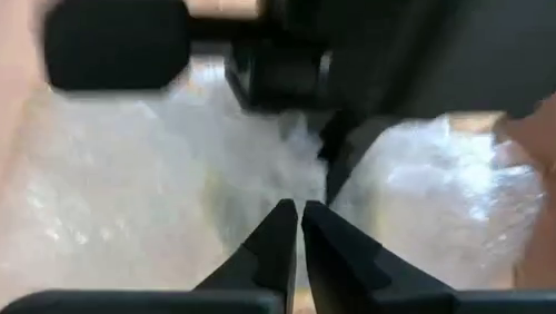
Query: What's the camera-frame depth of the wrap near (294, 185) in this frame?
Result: Roughly 247 mm.
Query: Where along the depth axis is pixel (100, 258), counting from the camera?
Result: Roughly 229 mm.
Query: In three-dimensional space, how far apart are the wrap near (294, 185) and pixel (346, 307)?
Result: Roughly 180 mm.
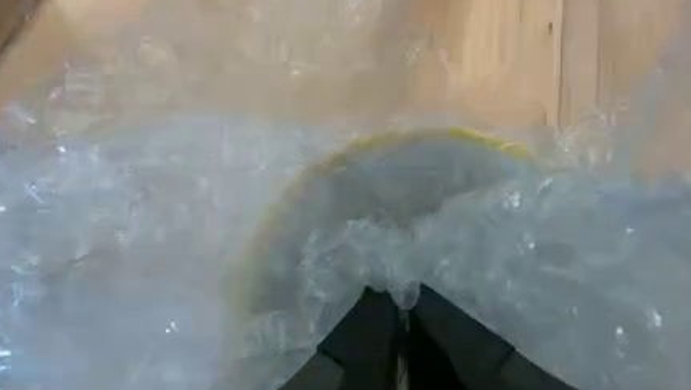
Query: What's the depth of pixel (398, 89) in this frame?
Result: Roughly 256 mm.
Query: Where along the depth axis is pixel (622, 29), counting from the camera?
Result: Roughly 291 mm.
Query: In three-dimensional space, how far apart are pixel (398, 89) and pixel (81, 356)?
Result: Roughly 177 mm.
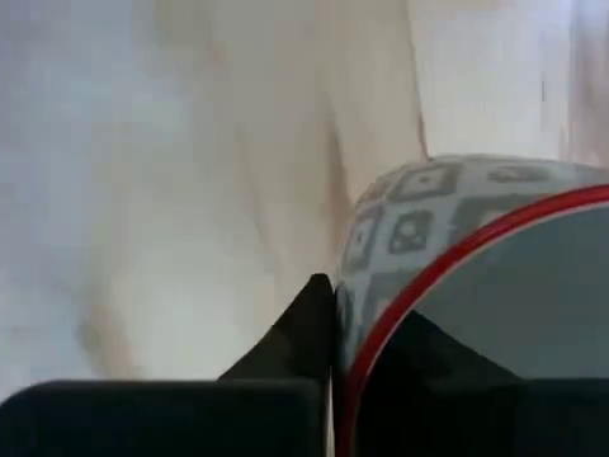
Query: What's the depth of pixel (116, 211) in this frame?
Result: Roughly 207 mm.
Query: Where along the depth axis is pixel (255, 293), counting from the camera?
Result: Roughly 227 mm.
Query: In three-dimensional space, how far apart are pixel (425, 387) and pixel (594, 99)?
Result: Roughly 244 mm.
